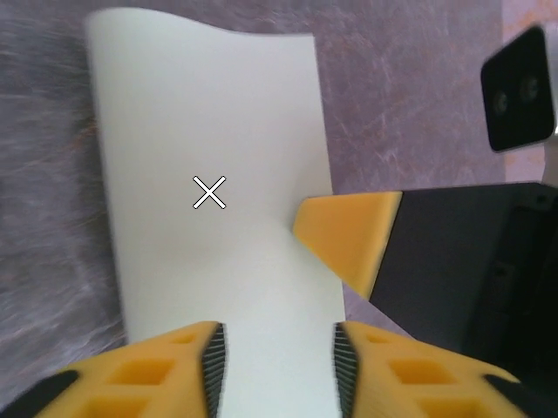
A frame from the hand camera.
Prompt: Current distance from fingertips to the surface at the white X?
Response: Distance is 3 inches.

